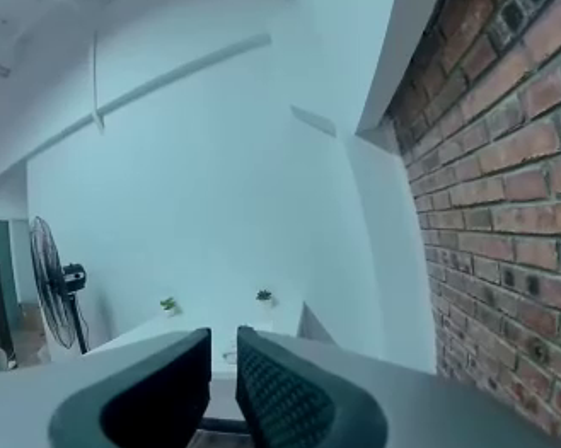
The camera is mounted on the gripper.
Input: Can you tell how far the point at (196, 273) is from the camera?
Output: Looks like 126.8 centimetres.
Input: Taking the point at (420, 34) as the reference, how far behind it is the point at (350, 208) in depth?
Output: It's 67.8 centimetres farther away.
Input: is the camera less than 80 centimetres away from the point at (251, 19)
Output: No.
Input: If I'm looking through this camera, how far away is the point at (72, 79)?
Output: The camera is 136.2 centimetres from the point at (72, 79).
